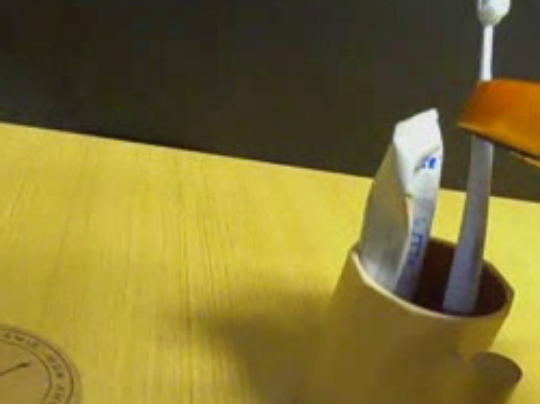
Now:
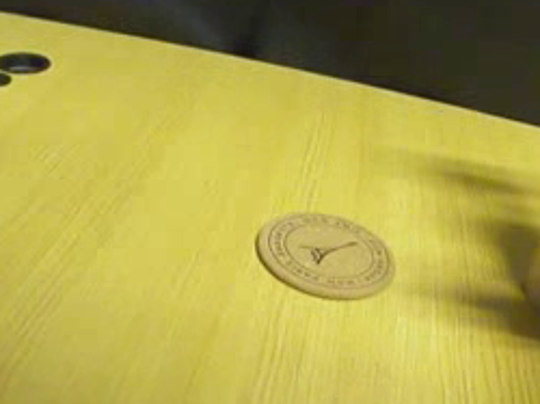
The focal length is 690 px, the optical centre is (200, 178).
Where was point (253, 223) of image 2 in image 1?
out of view
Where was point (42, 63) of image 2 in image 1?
out of view
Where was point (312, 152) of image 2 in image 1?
out of view
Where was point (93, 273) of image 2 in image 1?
out of view
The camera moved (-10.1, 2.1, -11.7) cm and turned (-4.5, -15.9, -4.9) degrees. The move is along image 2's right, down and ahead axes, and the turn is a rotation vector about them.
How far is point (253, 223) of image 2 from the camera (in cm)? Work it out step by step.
Match in image 1: out of view, so can't triangulate
Depth by eye ~ 45.6 cm
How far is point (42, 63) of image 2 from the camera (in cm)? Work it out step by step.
Match in image 1: out of view, so can't triangulate
Depth by eye ~ 62.5 cm
